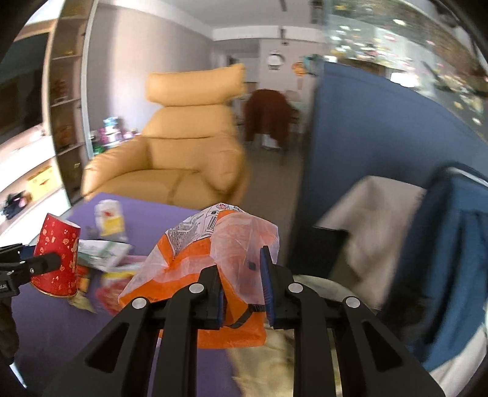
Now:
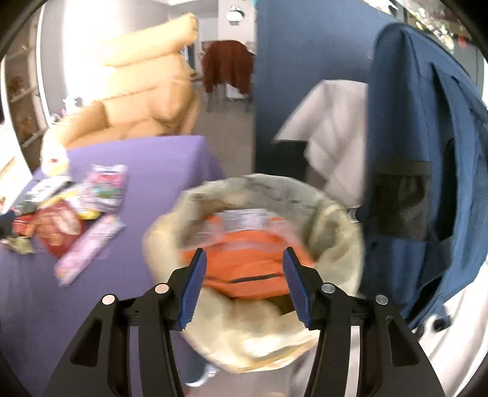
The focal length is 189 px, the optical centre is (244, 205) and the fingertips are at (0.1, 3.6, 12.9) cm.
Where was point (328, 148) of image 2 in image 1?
[365, 250]
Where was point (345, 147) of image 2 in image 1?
[380, 258]
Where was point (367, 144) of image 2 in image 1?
[397, 266]
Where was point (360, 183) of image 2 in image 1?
[384, 292]
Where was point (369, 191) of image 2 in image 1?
[388, 302]
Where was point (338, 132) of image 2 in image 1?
[376, 239]
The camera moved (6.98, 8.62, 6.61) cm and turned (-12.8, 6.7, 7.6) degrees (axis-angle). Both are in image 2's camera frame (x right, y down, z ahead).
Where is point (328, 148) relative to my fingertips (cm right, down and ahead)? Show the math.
Same point in image 1: (365, 250)
Lens distortion: too large to triangulate
Depth by eye ≈ 29.0 cm
Right of the camera ≈ 14.4 cm
Down from the camera ≈ -9.7 cm
From the fingertips = (right, down, depth) - fingertips = (14.4, -9.7, 29.0) - (0.1, 3.6, 12.9) = (14.3, -13.3, 16.1) cm
Between the fingers? no
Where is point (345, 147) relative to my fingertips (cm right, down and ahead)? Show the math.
Same point in image 1: (380, 258)
Lens distortion: too large to triangulate
Depth by eye ≈ 24.8 cm
Right of the camera ≈ 15.4 cm
Down from the camera ≈ -8.8 cm
From the fingertips = (right, down, depth) - fingertips = (15.4, -8.8, 24.8) - (0.1, 3.6, 12.9) = (15.3, -12.4, 11.9) cm
Between the fingers? no
